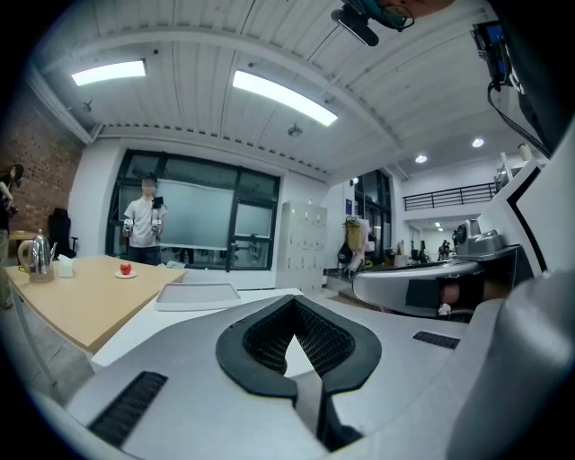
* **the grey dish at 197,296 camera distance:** 0.548 meters
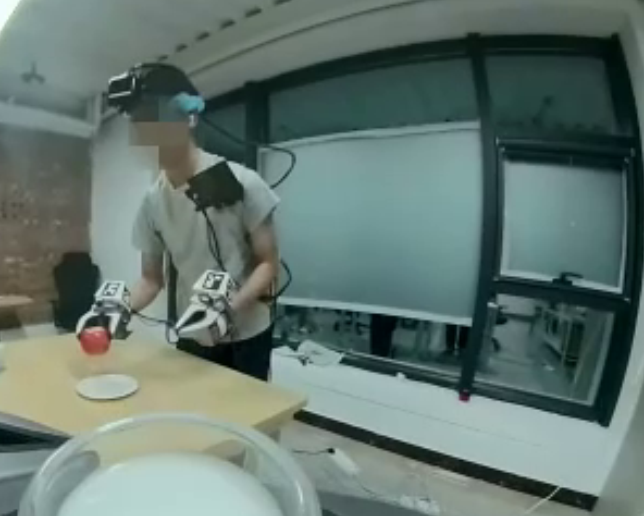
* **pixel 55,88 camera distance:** 2.529 meters
